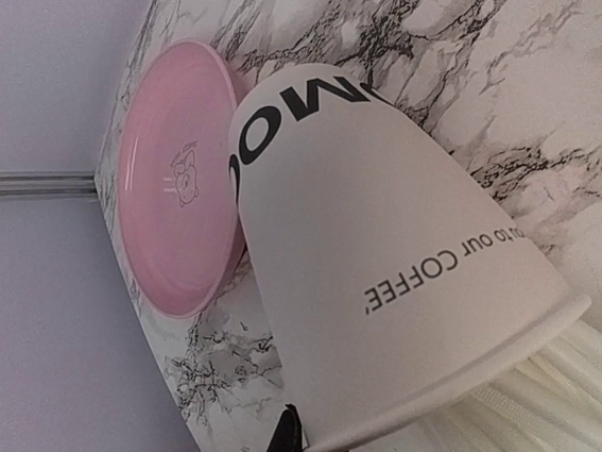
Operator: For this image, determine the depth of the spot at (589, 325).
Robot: About 9 cm from the camera.
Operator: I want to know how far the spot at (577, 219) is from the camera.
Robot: Estimated at 10 cm.
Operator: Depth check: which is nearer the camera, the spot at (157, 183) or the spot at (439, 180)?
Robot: Closer: the spot at (439, 180)
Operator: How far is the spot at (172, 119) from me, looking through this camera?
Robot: The depth is 27 cm.
